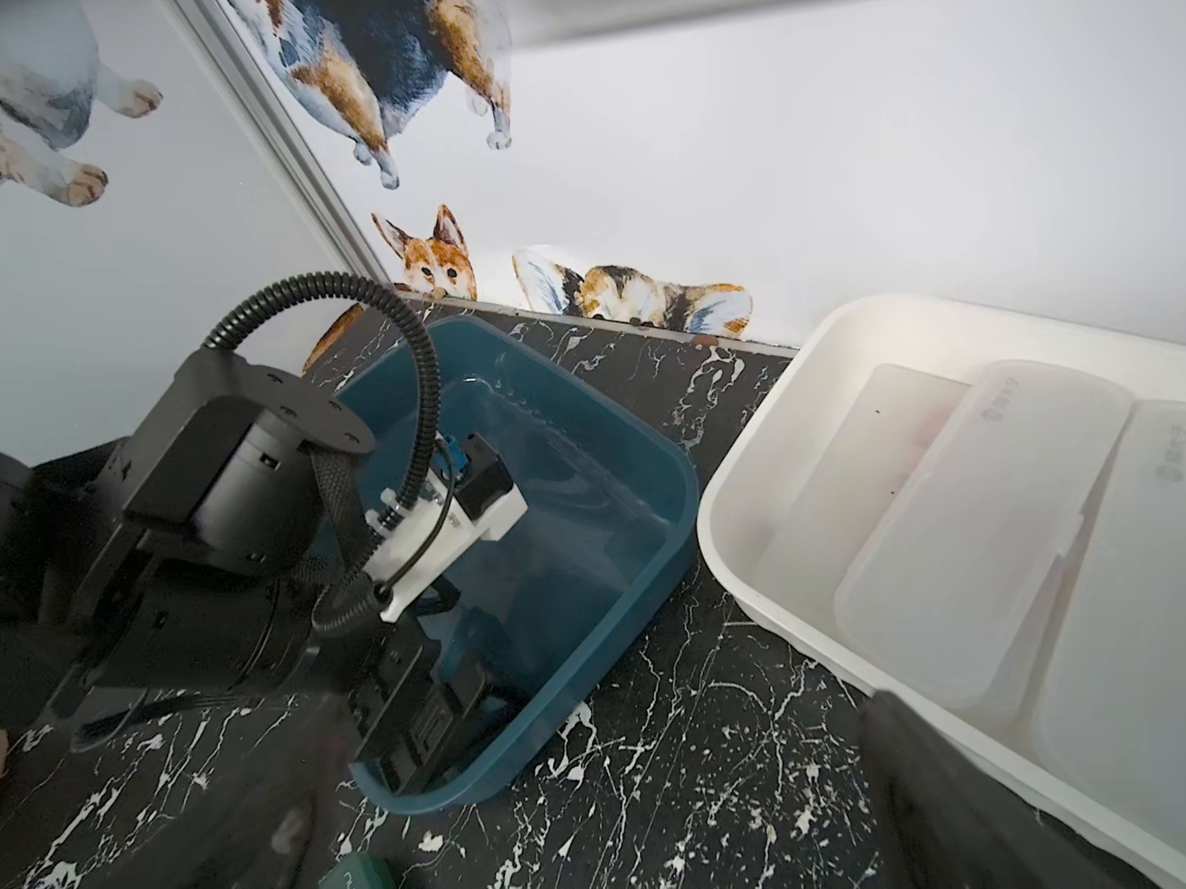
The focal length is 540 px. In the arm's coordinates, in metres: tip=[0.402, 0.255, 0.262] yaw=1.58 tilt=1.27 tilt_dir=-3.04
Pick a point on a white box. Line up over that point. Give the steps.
White box: pixel (738, 525)
Spot straight below the gripper: (731, 884)
Gap right in the picture ≈ 0.030 m
Gap up in the picture ≈ 0.158 m
Picture right, in the arm's axes = (cos(yaw), sin(yaw)) = (cos(1.58), sin(1.58)) = (-0.009, 1.000)
Picture up, in the arm's axes = (-sin(yaw), cos(yaw)) = (-1.000, -0.009)
Move = gap right × picture right + gap up × picture up = 0.030 × (-0.009, 1.000) + 0.158 × (-1.000, -0.009) = (-0.158, 0.029) m
Goal = tip + move = (0.402, 0.255) + (-0.158, 0.029) = (0.244, 0.284) m
Length of the move = √((-0.158)² + 0.029²) = 0.161 m
Lined up already (within 0.02 m)? 0.161 ≥ 0.02, so no
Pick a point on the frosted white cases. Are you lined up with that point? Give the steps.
Frosted white cases: pixel (980, 525)
Spot straight below the gripper: (731, 884)
Gap right in the picture ≈ 0.157 m
Gap up in the picture ≈ 0.137 m
Picture right, in the arm's axes = (cos(yaw), sin(yaw)) = (cos(1.58), sin(1.58)) = (-0.009, 1.000)
Picture up, in the arm's axes = (-sin(yaw), cos(yaw)) = (-1.000, -0.009)
Move = gap right × picture right + gap up × picture up = 0.157 × (-0.009, 1.000) + 0.137 × (-1.000, -0.009) = (-0.138, 0.156) m
Goal = tip + move = (0.402, 0.255) + (-0.138, 0.156) = (0.264, 0.411) m
Length of the move = √((-0.138)² + 0.156²) = 0.208 m
Lined up (within 0.02 m)? 0.208 ≥ 0.02, so no
